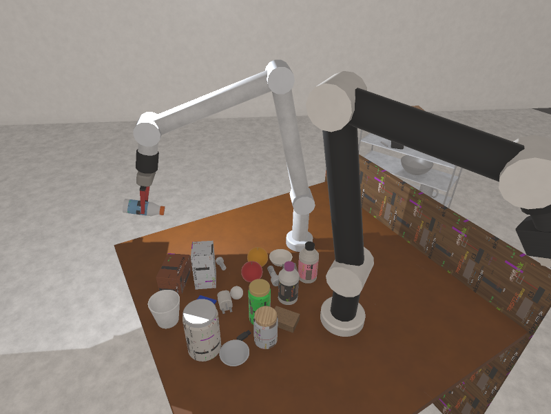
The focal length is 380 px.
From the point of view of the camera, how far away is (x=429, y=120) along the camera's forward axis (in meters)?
0.70

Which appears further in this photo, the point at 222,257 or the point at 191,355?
the point at 222,257

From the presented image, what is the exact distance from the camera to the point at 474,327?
3.599 ft

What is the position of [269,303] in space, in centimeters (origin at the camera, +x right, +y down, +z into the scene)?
(-1.6, 26.6, 105.2)

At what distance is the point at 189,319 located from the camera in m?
0.92

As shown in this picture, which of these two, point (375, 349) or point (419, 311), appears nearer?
point (375, 349)

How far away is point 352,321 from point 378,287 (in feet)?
0.67

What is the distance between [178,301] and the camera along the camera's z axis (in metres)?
1.05

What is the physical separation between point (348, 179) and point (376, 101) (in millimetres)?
180

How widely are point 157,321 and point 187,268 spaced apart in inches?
8.30

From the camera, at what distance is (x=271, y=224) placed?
1489 mm

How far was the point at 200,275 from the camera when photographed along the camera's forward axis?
1.17 m

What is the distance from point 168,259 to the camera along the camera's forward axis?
122.0cm

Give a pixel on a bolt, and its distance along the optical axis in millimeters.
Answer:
(273, 276), 1212 millimeters

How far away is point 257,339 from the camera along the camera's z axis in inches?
39.69

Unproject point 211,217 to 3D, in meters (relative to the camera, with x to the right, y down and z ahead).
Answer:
(-0.259, 0.040, 1.524)

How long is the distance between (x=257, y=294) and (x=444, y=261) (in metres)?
0.68

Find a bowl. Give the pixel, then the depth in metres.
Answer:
(234, 352), 1.010 metres

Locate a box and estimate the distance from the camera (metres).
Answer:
(203, 264), 1.145 metres

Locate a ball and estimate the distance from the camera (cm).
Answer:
(236, 292), 114.6 cm

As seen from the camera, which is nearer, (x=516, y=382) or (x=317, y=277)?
(x=317, y=277)
